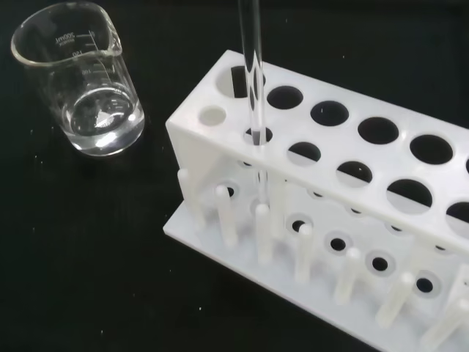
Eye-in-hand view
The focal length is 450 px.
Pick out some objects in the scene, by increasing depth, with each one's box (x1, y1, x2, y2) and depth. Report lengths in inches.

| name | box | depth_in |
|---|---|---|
| white test tube rack | [163, 51, 469, 352] | 12.1 |
| glass beaker | [11, 2, 144, 156] | 13.8 |

